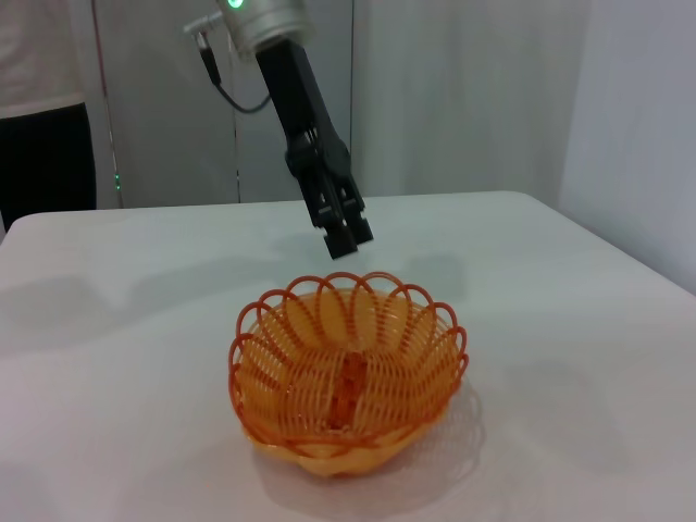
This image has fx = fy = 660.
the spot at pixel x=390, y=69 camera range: 140.3 cm
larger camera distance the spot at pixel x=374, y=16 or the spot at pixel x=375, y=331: the spot at pixel x=374, y=16
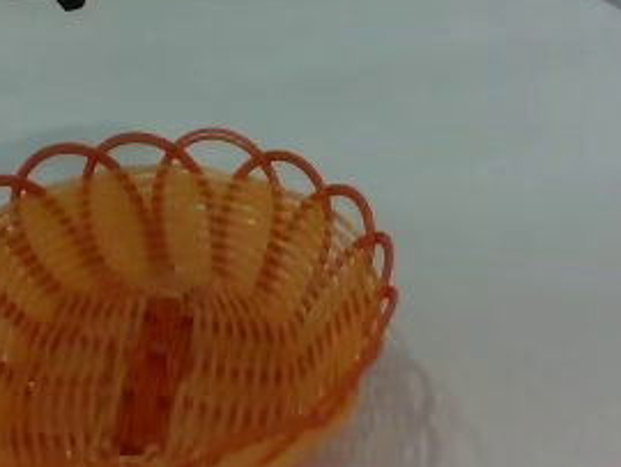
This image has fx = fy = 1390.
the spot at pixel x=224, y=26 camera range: 73.4 cm
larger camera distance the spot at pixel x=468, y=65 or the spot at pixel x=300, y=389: the spot at pixel x=468, y=65
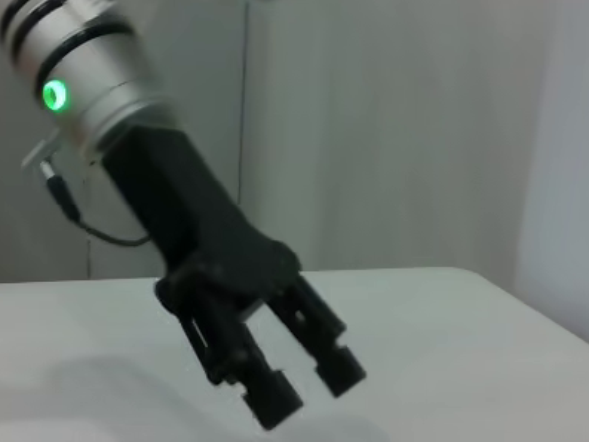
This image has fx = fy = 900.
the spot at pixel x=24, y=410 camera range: 55.4 cm
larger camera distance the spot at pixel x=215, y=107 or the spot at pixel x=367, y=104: the spot at pixel x=215, y=107
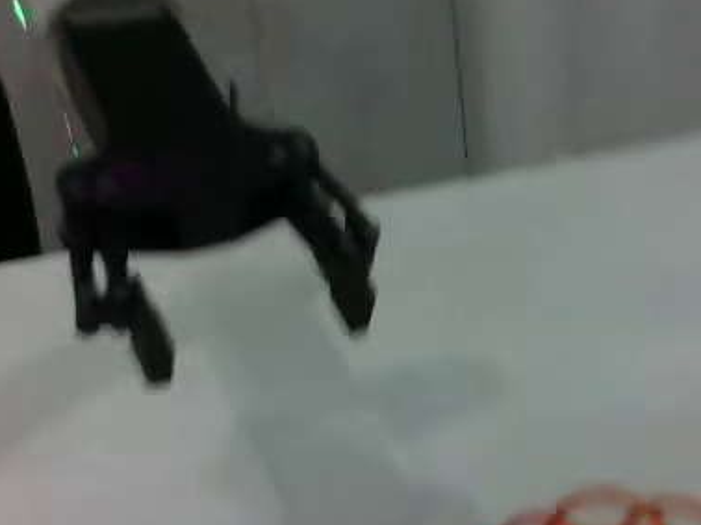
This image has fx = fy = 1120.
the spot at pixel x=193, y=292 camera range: 68.7 cm
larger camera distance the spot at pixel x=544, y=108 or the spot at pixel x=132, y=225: the spot at pixel x=544, y=108
